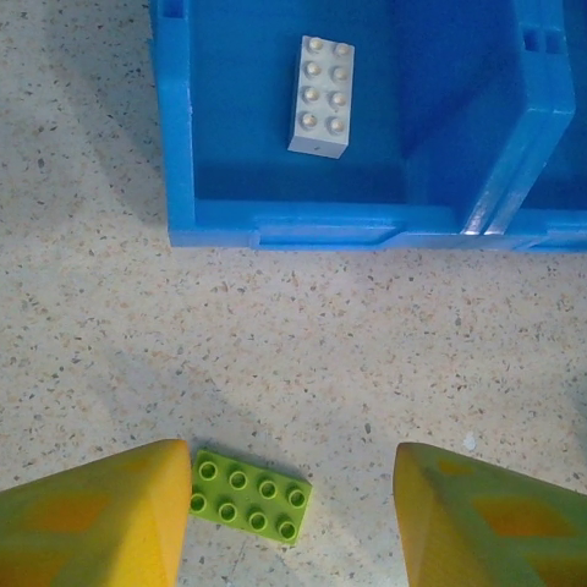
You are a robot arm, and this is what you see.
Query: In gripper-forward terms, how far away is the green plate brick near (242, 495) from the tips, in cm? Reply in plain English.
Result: Depth-wise, along the approach, the green plate brick near (242, 495) lies in front of the fingers by 10.0 centimeters.
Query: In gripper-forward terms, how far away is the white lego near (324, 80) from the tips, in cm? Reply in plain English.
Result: Depth-wise, along the approach, the white lego near (324, 80) lies in front of the fingers by 23.0 centimeters.
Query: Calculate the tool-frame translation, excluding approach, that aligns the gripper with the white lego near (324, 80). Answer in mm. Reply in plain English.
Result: Aligning the claw with the white lego near (324, 80) in the end effector's frame takes 17 millimeters right and 58 millimeters up.
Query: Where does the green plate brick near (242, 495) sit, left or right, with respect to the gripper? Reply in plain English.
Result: To bring the tool in line with the green plate brick near (242, 495), nudge it left.
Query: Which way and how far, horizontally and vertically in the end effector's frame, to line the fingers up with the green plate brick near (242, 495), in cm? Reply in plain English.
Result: To center the green plate brick near (242, 495) on the tool axis, the gripper moves 2.5 centimeters left and 12.9 centimeters down.
